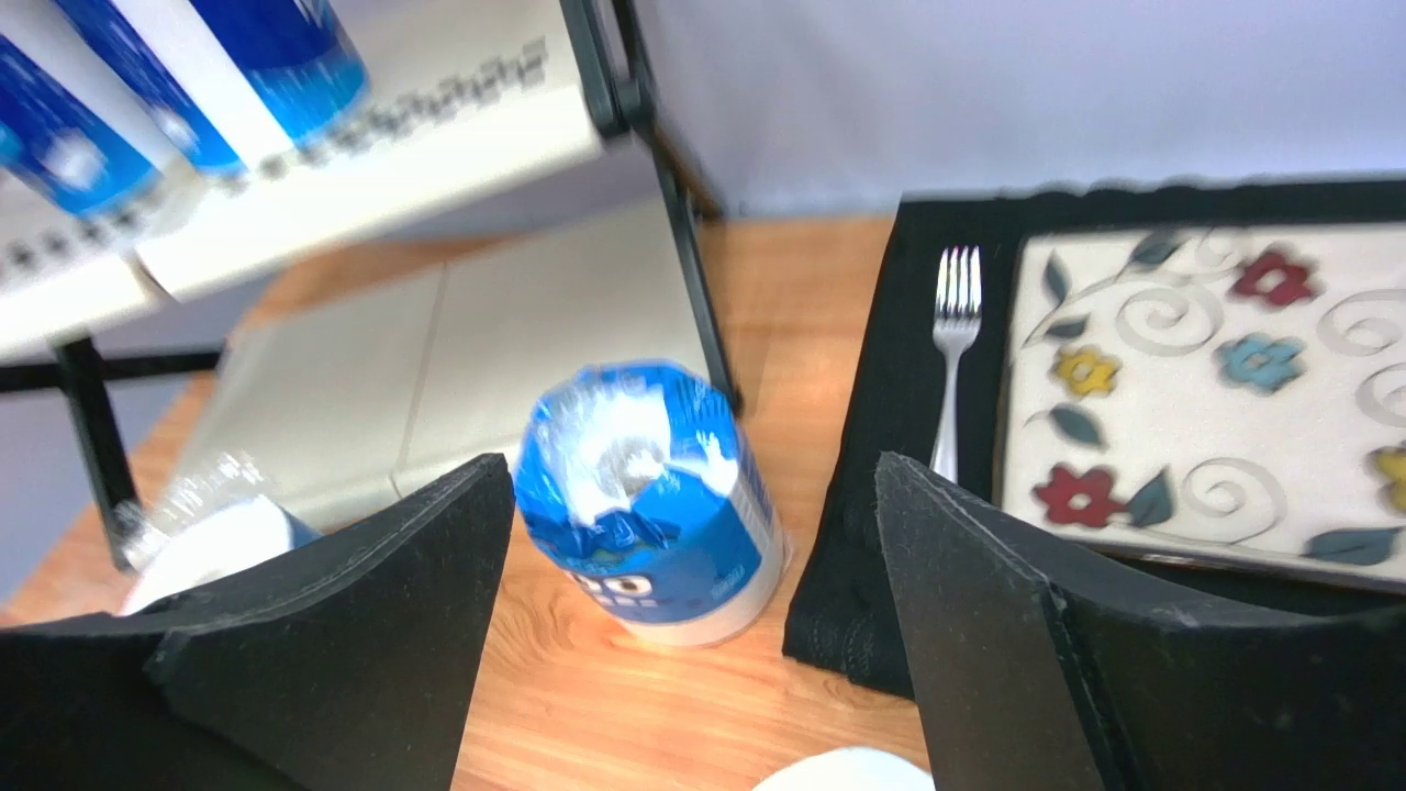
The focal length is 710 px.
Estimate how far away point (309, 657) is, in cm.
7.5
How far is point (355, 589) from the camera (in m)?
0.085
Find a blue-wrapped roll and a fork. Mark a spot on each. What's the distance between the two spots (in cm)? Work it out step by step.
Blue-wrapped roll: at (653, 494), depth ≈ 30.0 cm
Fork: at (952, 331), depth ≈ 43.8 cm
Gap in the image plane ≈ 19.5 cm
Depth gap = 43.8 − 30.0 = 13.8 cm
Distance = √(gap in the image plane² + depth gap²) = √(19.5² + 13.8²) = 23.9 cm
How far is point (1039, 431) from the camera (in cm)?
36.8
